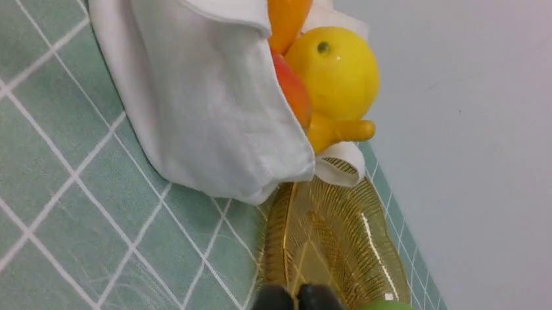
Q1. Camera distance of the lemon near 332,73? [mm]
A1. about 354 millimeters

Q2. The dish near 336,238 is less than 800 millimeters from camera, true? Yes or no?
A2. yes

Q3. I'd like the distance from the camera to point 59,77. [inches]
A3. about 11.0 inches

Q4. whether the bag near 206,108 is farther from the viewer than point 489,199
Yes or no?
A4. no

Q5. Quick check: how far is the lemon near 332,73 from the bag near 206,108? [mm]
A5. about 104 millimeters

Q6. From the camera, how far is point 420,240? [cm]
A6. about 75.6 centimeters

